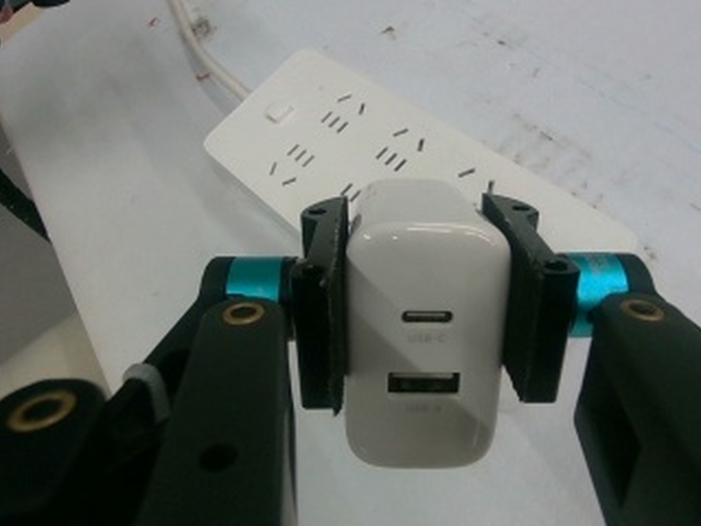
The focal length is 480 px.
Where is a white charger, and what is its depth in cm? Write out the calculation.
Position in the image: (428, 329)
Edges: (349, 322), (502, 326)
Span in pixels = √((502 - 349)² + (326 - 322)²) = 153 px
True span ≈ 3.1 cm
Depth = focal length × true span / span in pixels = 480 × 3.1 / 153 = 9.7 cm
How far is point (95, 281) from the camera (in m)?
0.286
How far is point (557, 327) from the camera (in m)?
0.085
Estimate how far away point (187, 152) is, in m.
0.313
